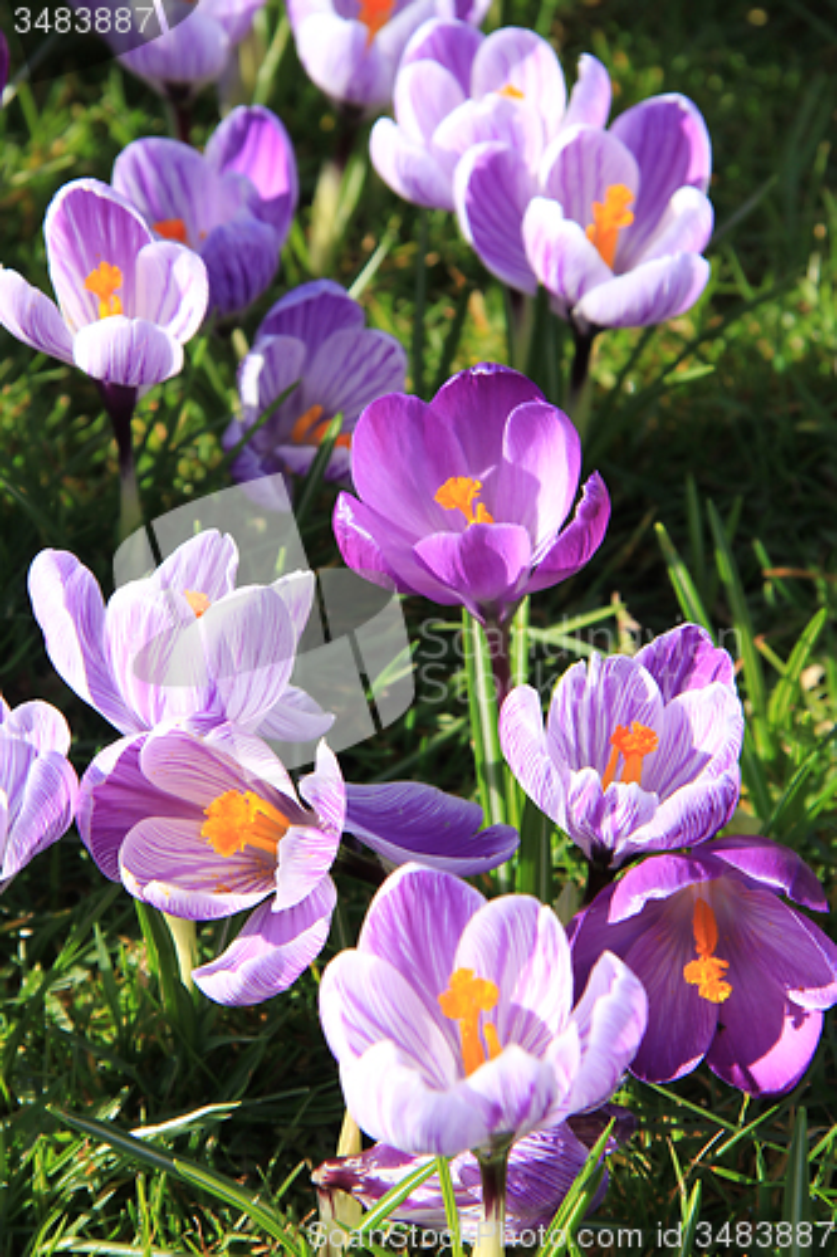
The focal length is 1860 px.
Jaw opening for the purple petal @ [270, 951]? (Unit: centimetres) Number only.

1.4

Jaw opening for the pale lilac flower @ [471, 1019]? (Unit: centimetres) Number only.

5.8

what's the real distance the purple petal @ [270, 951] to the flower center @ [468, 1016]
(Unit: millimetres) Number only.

44

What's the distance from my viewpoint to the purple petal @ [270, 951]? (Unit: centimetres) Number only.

35.5

